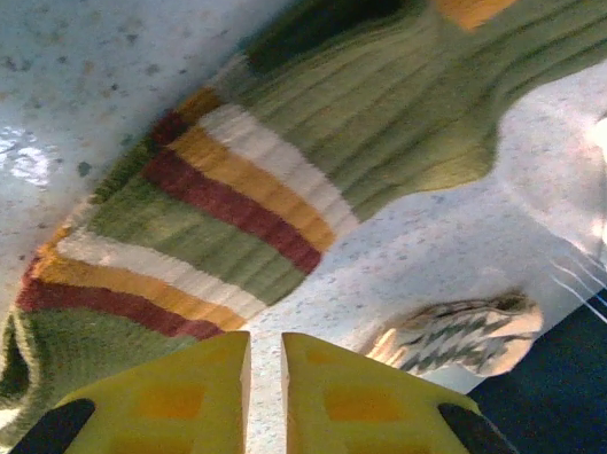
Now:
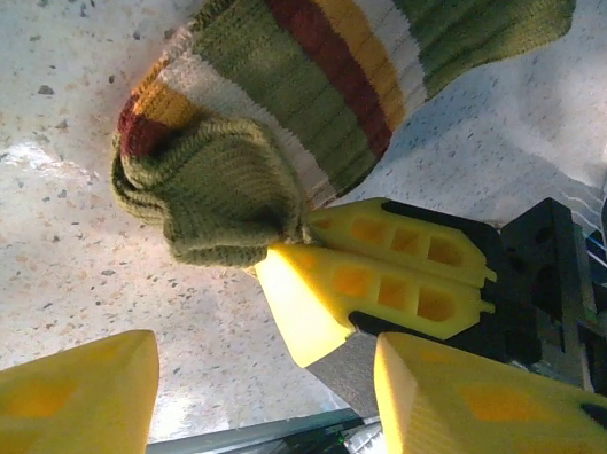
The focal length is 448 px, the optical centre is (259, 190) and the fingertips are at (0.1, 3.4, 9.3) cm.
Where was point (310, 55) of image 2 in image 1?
[212, 214]
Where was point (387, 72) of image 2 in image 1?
[305, 211]
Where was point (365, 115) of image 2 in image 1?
[285, 246]
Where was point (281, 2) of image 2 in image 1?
[173, 184]
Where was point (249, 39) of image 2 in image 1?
[142, 215]
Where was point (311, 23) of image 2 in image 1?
[208, 193]
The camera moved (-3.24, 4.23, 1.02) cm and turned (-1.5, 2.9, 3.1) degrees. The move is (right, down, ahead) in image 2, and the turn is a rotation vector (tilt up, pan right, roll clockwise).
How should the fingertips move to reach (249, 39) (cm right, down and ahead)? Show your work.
Match in image 1: (142, 215)
Lens distortion: small
With the camera's turn undone = (142, 215) rotated by (1.5, -2.9, -3.1) degrees = (119, 211)
Parallax in y = 211 - 39 = 172 px
Pixels from centre = 211 - 190 = 21 px
Depth = (focal length * move down - pixels from centre * move ahead) / parallax = (448 * 4.23 - 21 * 1.02) / 172 = (1895.04 - 21.42) / 172 = 1873.62 / 172 = 10.9 cm
Right of the camera = (x - centre x) * depth / focal length = (249 - 259) * 10.9 / 448 = -0.2 cm
Down from the camera = (y - centre y) * depth / focal length = (39 - 190) * 10.9 / 448 = -3.7 cm
From the fingertips = (right, down, depth) - fingertips = (-0.2, -3.7, 10.9) - (0.1, 3.4, 9.3) = (-0.3, -7.1, 1.6) cm
Between the fingers? no
